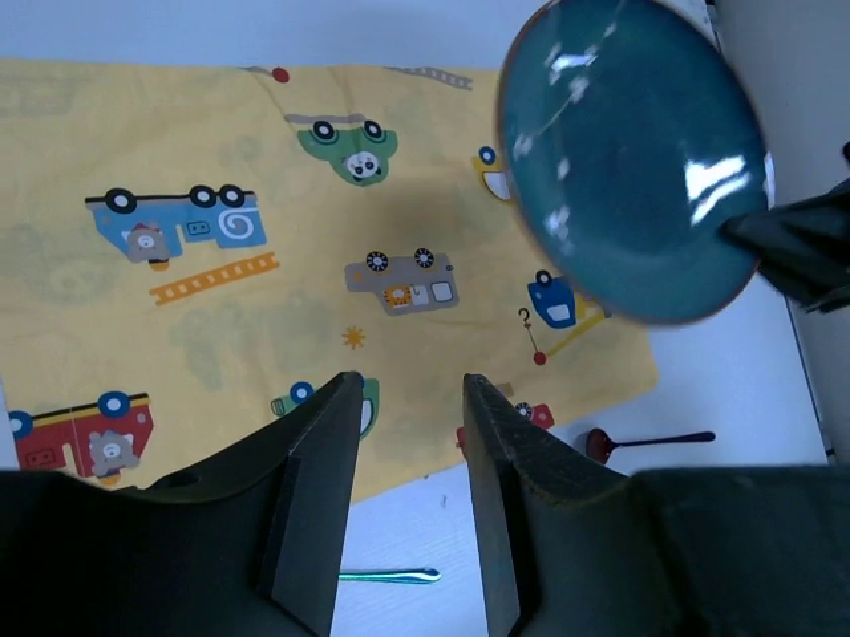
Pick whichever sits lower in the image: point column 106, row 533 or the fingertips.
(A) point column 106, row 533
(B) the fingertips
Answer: (A)
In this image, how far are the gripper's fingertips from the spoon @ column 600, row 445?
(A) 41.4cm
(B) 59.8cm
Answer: (A)
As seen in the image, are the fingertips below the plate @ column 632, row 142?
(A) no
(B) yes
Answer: (B)
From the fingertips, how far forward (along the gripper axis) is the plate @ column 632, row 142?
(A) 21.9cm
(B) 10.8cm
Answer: (A)
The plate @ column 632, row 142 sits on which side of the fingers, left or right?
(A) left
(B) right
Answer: (B)
